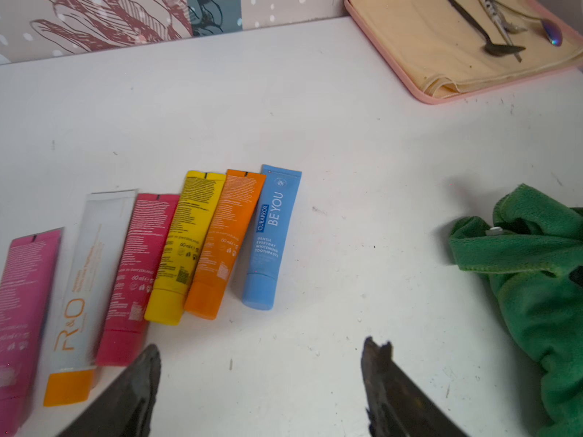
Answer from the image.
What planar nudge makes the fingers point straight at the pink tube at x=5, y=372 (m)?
Left: 0.18 meters; down: 0.09 meters
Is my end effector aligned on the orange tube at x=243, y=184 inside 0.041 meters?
Yep
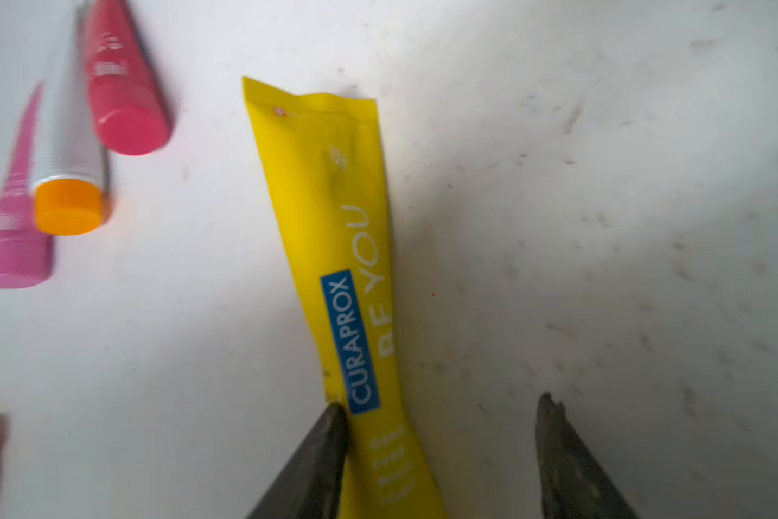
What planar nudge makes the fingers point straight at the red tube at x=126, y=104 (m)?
Left: 0.14 meters; up: 0.05 meters
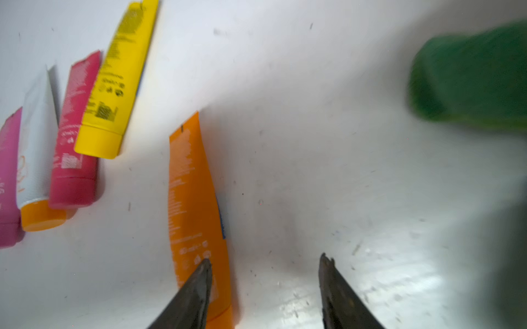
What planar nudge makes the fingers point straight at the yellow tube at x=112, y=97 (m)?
Left: 0.13 meters; up: 0.06 meters
